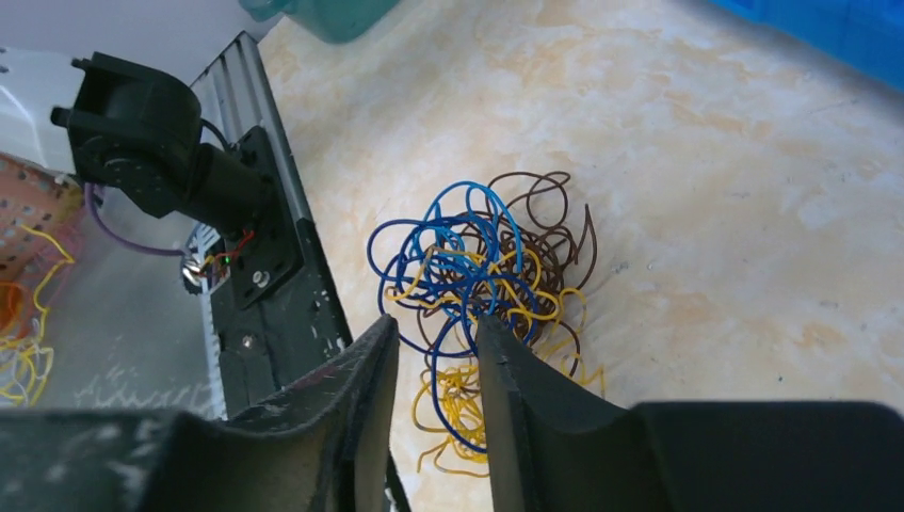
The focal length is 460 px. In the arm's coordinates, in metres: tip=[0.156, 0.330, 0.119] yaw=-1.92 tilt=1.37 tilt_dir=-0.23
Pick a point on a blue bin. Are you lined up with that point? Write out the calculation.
Blue bin: pixel (852, 27)
Where the gripper would land, going straight down: (547, 384)
Error right in the image ≈ 0.152 m
Error up in the image ≈ 0.112 m
Image right, in the arm's axes = (cos(yaw), sin(yaw)) = (cos(-1.92), sin(-1.92)) = (-0.342, -0.940)
Image up, in the arm's axes = (-sin(yaw), cos(yaw)) = (0.940, -0.342)
Move = error right × image right + error up × image up = 0.152 × (-0.342, -0.940) + 0.112 × (0.940, -0.342) = (0.053, -0.181) m
Target = tip + move = (0.156, 0.330) + (0.053, -0.181) = (0.209, 0.149) m
Length of the move = √(0.053² + (-0.181)²) = 0.189 m
Lined up (within 0.02 m)? 0.189 ≥ 0.02, so no
